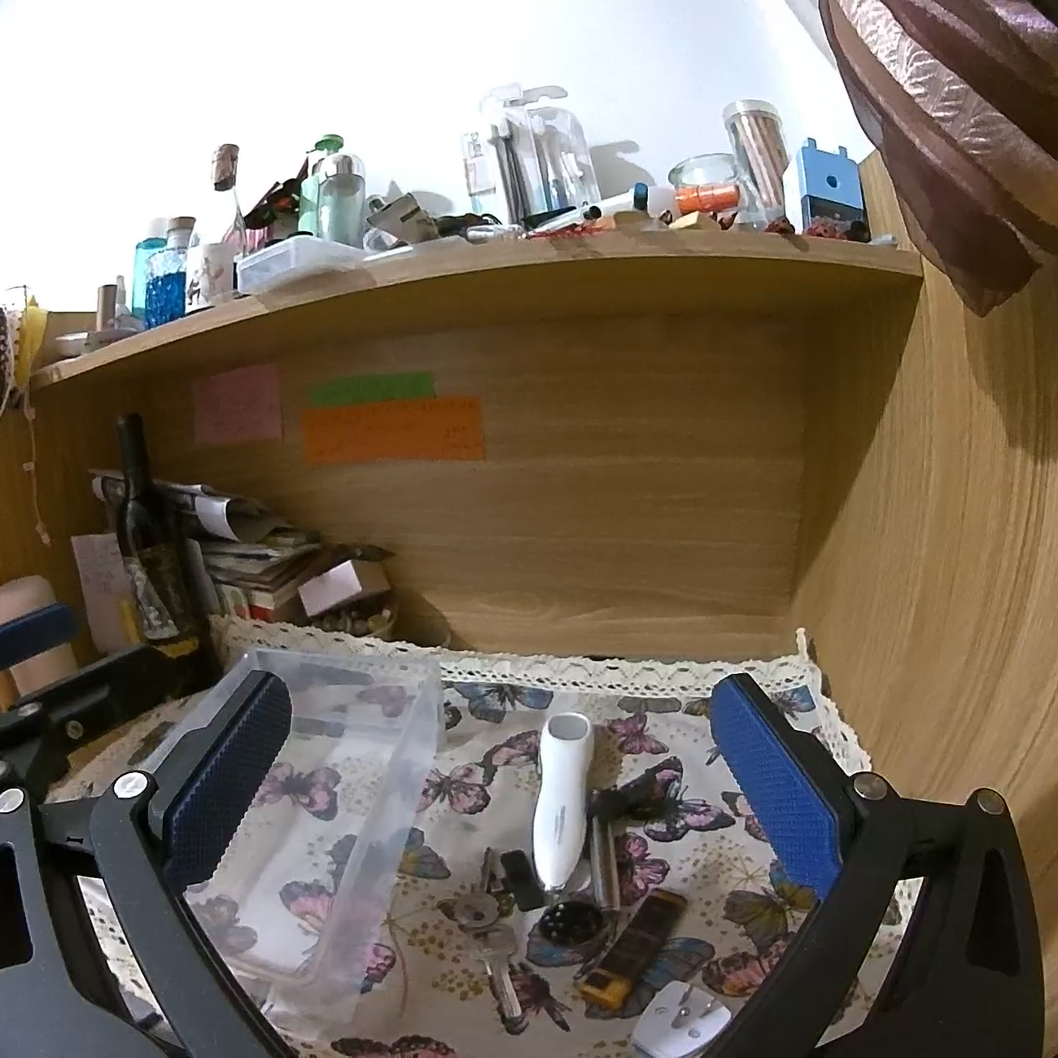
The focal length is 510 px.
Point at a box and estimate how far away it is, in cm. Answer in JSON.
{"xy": [359, 578], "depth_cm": 48.4}
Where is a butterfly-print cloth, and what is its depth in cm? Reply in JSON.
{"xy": [649, 744], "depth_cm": 35.7}
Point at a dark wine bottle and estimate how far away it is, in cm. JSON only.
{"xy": [146, 526], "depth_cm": 39.5}
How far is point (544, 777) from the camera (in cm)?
30.7
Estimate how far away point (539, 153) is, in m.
0.354
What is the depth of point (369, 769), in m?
0.344
